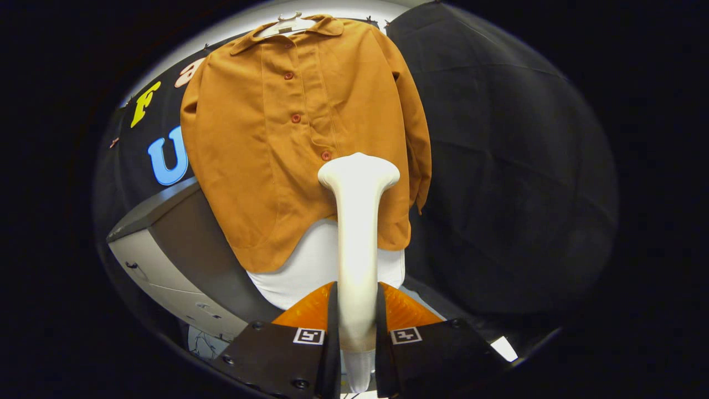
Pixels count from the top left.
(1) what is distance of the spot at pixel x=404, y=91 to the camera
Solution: The spot at pixel x=404, y=91 sits about 27.3 centimeters away.
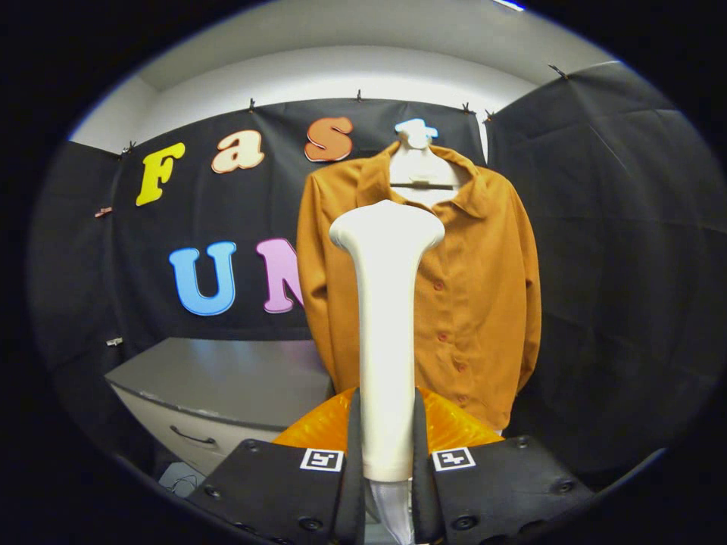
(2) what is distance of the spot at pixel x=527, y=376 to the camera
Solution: The spot at pixel x=527, y=376 sits about 46.6 centimeters away.
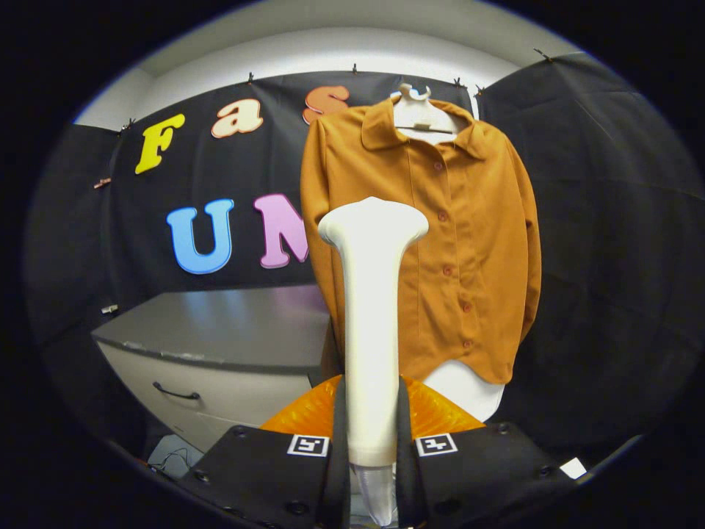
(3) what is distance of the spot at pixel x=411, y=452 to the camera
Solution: The spot at pixel x=411, y=452 sits about 5.7 centimeters away.
